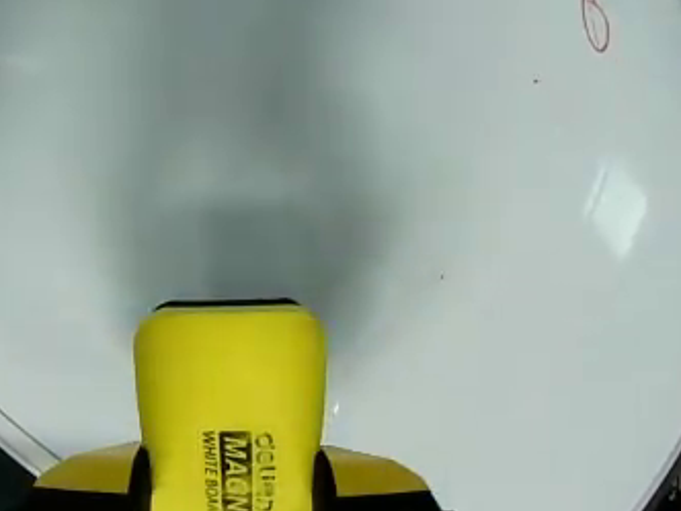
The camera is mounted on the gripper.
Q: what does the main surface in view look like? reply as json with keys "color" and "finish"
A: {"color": "white", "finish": "glossy"}
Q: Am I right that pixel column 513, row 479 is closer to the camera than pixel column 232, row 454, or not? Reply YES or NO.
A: NO.
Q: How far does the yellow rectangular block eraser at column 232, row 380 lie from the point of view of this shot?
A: 93 millimetres.
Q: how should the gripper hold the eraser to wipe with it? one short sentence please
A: grip it firmly by its sides and keep the wiping face flat against the board.
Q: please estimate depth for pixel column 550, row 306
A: 187 millimetres.
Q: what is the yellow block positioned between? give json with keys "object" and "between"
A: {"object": "yellow block", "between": "the two gripper fingers"}
